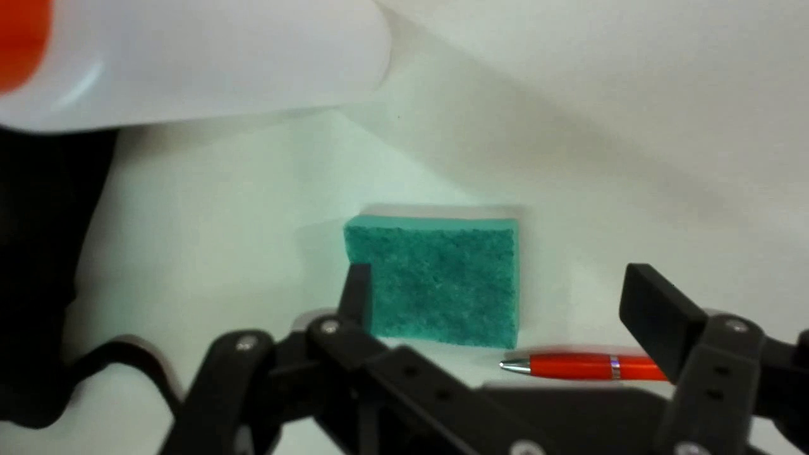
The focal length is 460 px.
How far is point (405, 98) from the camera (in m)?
0.217
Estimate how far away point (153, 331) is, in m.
0.298
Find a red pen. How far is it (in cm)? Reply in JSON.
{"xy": [572, 367], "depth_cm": 22.1}
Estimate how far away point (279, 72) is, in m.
0.132
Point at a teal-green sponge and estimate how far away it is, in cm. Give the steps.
Location: (449, 284)
Edges: (429, 338), (432, 218)
Size in the image = sqrt((432 - 429)**2 + (338 - 218)**2) = 120 px
Actual size ~ 6.0 cm
Depth = focal length * actual size / size in the image = 460 * 6.0 / 120 = 23.0 cm
